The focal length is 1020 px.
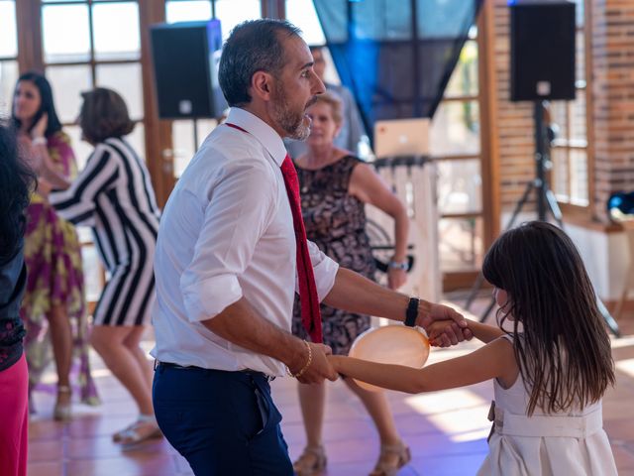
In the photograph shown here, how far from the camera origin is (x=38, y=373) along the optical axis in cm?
506

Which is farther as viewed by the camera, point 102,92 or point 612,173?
point 612,173

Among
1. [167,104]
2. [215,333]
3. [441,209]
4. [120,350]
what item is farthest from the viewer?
[441,209]

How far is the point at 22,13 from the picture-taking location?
23.7 ft

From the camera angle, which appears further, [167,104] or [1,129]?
[167,104]

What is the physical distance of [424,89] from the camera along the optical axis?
6.91m

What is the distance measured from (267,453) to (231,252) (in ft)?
1.48

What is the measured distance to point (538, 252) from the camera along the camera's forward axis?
2070mm

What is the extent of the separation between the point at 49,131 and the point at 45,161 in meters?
0.27

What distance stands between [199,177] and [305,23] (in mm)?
5730

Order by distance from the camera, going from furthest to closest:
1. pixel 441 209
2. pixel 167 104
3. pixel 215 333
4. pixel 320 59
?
pixel 441 209, pixel 167 104, pixel 320 59, pixel 215 333

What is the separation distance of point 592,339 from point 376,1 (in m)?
5.15

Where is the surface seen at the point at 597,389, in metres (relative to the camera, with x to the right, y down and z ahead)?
(0.57, 0.31, 2.08)

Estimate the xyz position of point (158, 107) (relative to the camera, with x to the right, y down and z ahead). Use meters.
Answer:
(-1.01, -0.84, 6.54)

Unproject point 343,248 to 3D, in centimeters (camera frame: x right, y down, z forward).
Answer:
(10, 4, 378)

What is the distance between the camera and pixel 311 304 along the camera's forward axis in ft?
6.79

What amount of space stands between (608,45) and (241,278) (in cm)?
548

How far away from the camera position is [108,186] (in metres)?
4.24

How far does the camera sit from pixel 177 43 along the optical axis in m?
6.39

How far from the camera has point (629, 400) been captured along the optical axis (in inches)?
186

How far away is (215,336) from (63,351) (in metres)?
3.16

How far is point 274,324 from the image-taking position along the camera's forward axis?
188cm

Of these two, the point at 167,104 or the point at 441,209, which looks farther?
the point at 441,209
